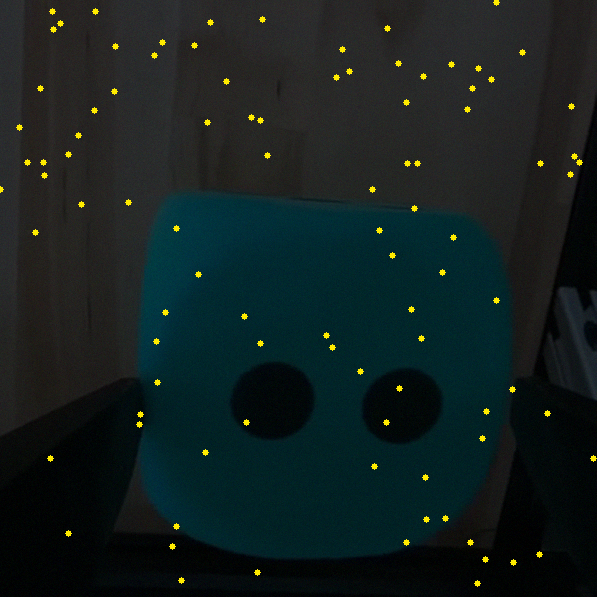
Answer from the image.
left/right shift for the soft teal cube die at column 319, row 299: Left: 0.3cm
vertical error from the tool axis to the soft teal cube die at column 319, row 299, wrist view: Up: 2.2cm
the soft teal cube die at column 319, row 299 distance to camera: 10.1cm
